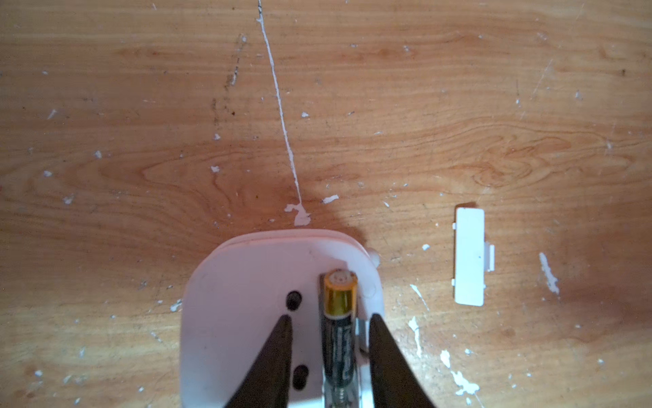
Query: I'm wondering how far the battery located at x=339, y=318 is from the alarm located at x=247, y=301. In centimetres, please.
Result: 3.9 cm
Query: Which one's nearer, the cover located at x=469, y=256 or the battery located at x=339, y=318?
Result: The battery
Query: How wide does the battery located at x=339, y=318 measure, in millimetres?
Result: 12 mm
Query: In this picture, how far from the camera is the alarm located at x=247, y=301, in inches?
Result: 3.7 in
